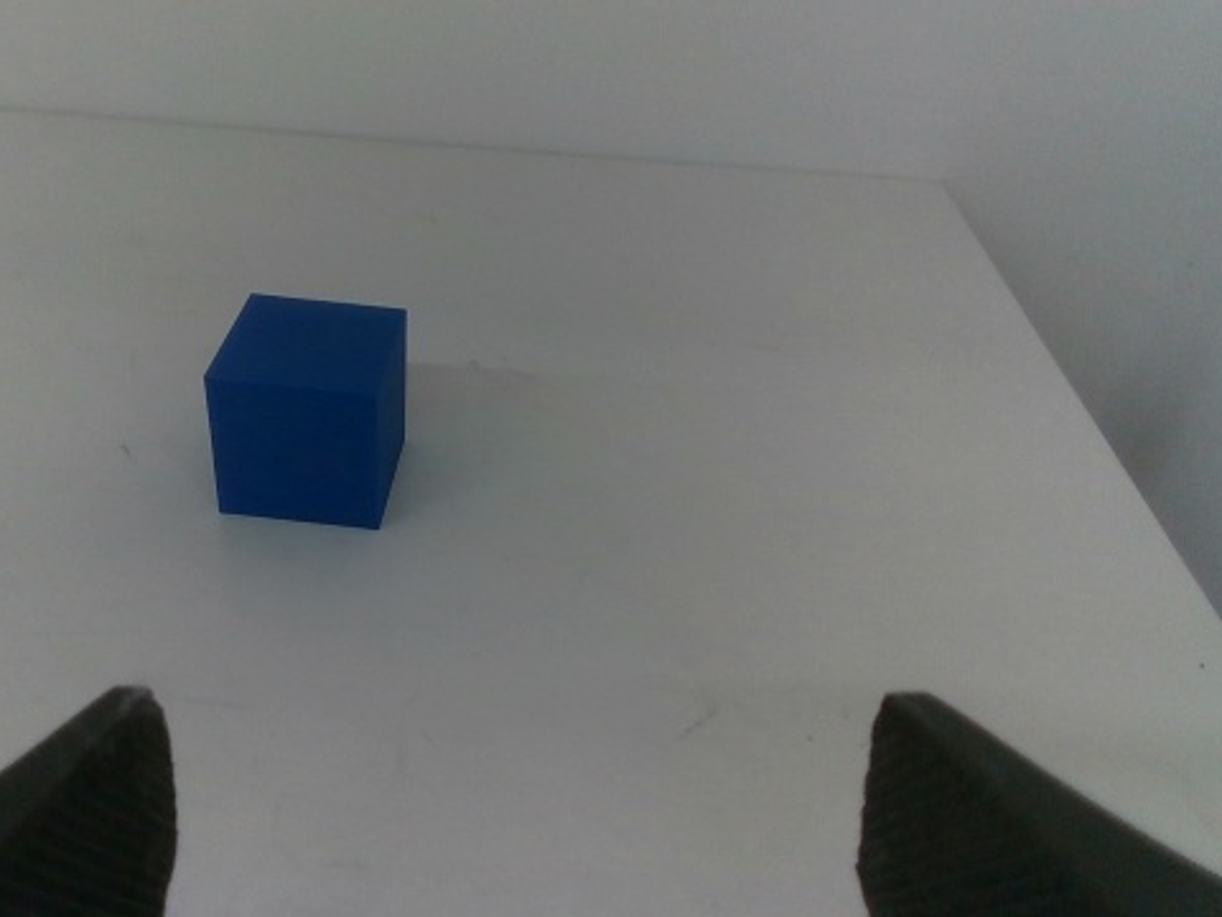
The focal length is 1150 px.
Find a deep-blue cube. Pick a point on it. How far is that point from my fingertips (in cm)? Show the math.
Where the fingertips would meet: pixel (530, 763), depth ≈ 11.9 cm
Deep-blue cube: pixel (304, 378), depth ≈ 34.0 cm
Forward = object depth - fingertip depth = 34.0 - 11.9 = 22.1 cm
Right of the fingertips ≈ -5.5 cm
Down from the fingertips ≈ -5.5 cm
Straight-line distance = √(forward² + right² + down²) = √(22.1² + (-5.5)² + (-5.5)²) = 23.4 cm
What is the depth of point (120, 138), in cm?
60.3
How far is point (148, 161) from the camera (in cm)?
58.5
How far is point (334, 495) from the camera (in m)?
0.361
